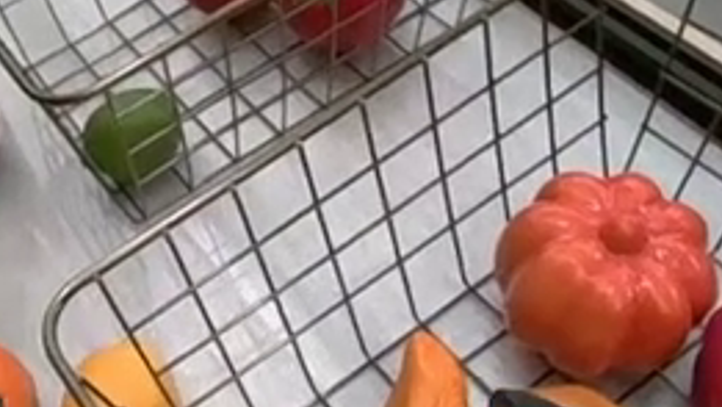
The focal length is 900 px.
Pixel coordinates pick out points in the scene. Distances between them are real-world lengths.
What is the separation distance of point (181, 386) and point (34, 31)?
11.21 inches

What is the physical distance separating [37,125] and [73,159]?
0.04 metres

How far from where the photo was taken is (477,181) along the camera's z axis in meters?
0.47

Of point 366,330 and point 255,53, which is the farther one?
point 255,53

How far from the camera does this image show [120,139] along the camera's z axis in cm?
43.5

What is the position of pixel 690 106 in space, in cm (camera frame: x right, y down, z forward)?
(15.4, -4.5, 48.2)

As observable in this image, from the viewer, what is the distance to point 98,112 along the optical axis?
0.45 meters

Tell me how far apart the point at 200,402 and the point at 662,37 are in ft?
0.97

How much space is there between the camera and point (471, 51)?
0.52 m

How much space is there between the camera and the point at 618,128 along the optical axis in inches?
18.86

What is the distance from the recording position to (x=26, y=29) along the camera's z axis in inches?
22.29

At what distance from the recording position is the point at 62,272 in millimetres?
445

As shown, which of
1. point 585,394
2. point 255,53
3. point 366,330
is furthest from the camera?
point 255,53

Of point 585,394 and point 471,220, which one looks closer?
point 585,394

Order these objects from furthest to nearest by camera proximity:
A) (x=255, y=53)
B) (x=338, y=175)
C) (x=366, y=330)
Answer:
(x=255, y=53), (x=338, y=175), (x=366, y=330)

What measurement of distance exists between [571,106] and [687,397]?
0.16 meters

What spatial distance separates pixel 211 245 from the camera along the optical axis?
44.9 centimetres

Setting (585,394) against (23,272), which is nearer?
(585,394)

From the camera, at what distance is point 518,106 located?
1.611 feet

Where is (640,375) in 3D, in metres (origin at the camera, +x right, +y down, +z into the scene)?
(0.111, 0.071, 0.394)

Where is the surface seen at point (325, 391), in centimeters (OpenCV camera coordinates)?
(-1.6, 8.3, 39.8)

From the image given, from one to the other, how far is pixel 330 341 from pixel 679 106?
0.21 m

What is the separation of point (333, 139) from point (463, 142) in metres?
0.07
